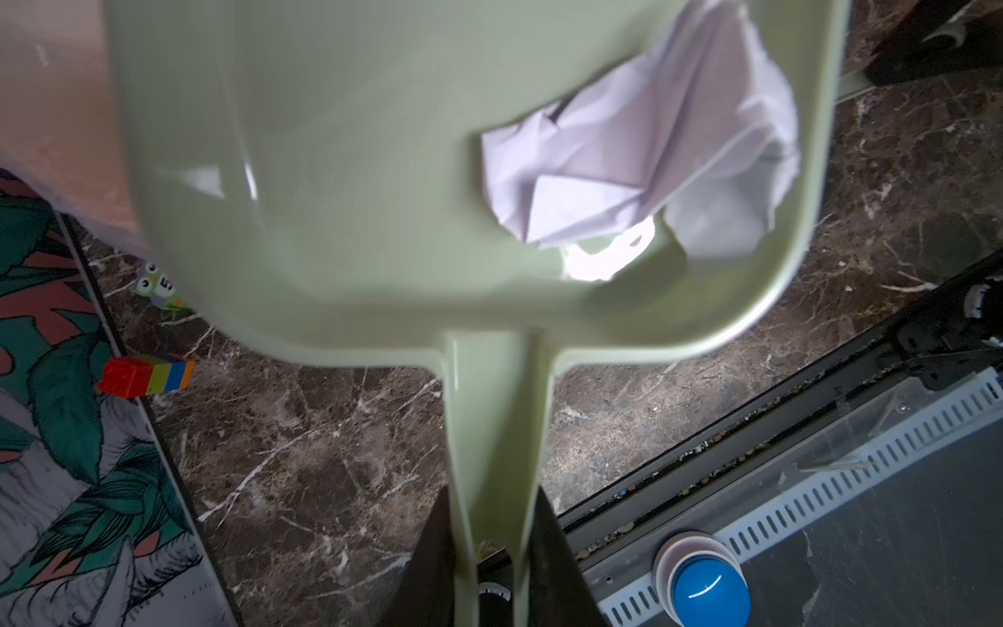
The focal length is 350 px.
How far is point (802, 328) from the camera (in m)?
0.385
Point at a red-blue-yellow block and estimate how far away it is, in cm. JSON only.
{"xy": [141, 375], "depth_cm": 36.5}
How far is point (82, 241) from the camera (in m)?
0.446
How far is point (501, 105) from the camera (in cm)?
6.5
